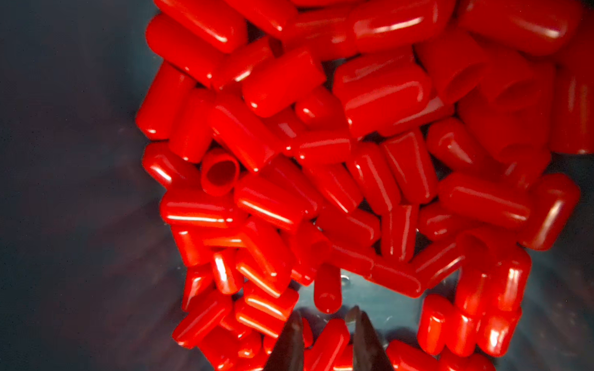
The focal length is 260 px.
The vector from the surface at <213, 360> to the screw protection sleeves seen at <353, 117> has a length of 11.8cm.
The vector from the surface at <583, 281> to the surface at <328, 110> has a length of 9.2cm.
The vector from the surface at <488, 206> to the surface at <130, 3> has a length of 11.7cm.
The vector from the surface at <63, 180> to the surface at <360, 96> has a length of 8.3cm.
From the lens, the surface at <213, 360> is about 12.3cm away.
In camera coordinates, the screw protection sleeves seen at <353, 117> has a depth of 6.9cm.
